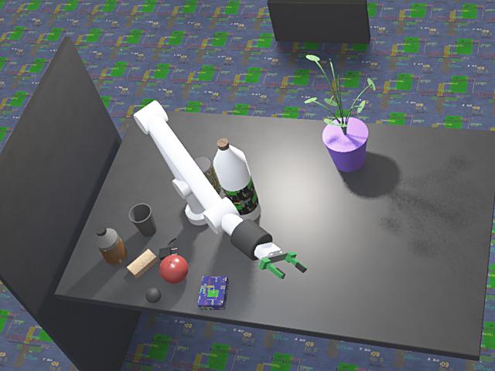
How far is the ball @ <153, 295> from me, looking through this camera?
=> 2.15 m
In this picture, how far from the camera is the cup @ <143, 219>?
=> 2.33 m
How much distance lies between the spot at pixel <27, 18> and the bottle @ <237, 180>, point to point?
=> 2.81 m
